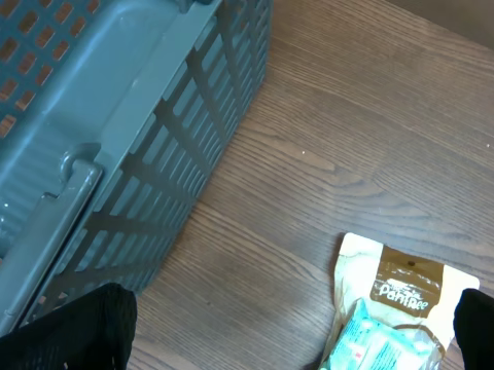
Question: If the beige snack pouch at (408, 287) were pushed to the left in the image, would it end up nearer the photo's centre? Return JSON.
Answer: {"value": "yes"}

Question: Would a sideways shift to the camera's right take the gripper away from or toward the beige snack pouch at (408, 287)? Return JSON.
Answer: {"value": "toward"}

